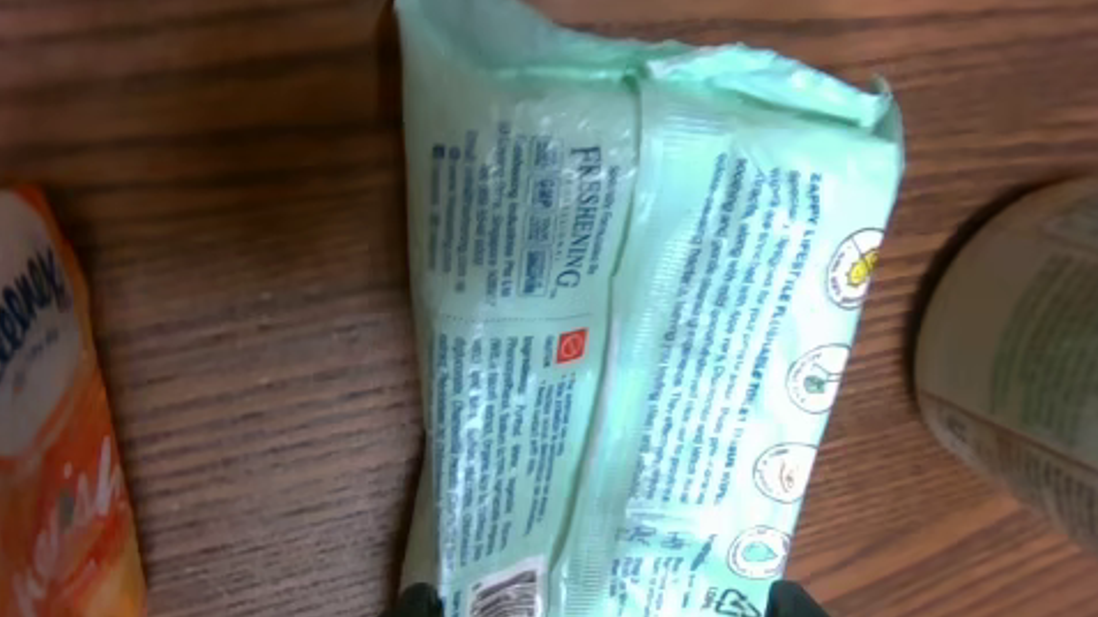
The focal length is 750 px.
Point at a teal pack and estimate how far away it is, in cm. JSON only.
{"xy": [652, 178], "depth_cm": 10.2}
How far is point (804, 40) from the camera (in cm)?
12.7
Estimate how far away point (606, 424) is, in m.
0.120
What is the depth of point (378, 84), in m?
0.111
